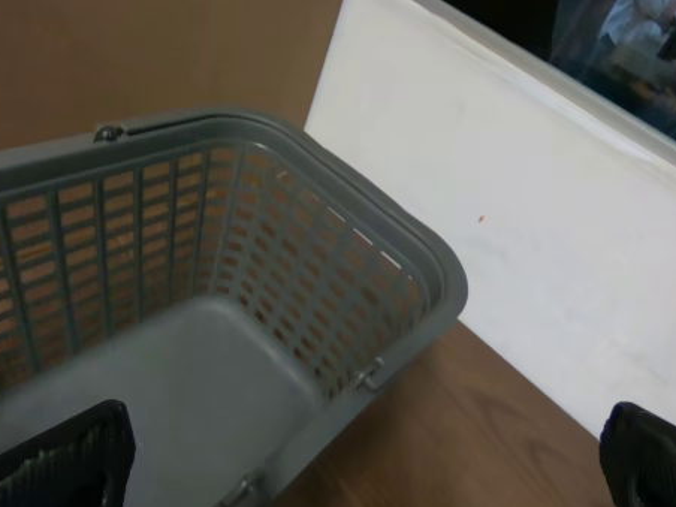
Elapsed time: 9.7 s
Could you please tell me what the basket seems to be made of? Plastic
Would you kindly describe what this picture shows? An empty grey basket with slotted sides sits on a brown wood-look surface beside a white panel, with dark gripper fingers at the lower edges.
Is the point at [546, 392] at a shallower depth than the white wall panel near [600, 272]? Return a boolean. False
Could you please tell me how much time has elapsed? 9.7 s
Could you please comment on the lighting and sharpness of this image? The lighting is somewhat dim and the image is slightly soft.
